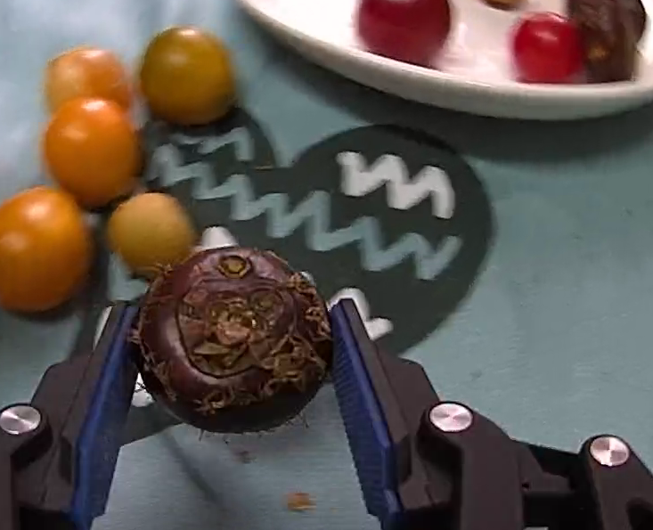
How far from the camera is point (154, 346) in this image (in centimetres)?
10.6

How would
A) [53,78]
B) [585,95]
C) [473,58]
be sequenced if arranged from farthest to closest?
[473,58]
[53,78]
[585,95]

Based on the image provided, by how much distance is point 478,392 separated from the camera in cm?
14.6

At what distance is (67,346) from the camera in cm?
15.5

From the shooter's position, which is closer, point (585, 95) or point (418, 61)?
point (585, 95)

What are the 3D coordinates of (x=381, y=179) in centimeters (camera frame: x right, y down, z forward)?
(1.9, -2.9, 18.6)

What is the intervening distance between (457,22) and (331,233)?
127mm

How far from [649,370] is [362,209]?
0.353ft

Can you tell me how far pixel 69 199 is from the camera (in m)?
0.16

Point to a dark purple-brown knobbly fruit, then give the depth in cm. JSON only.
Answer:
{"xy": [232, 353], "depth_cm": 10.4}

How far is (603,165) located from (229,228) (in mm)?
140

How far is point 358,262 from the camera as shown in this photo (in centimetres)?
17.1

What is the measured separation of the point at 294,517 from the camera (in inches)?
5.13

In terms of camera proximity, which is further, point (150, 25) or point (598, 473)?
point (150, 25)

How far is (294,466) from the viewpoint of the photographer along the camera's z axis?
138 mm

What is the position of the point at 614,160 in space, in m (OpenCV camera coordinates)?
(0.113, -0.035, 0.189)

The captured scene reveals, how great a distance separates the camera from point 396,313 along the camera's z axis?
6.34 inches

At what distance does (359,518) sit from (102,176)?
0.442 ft
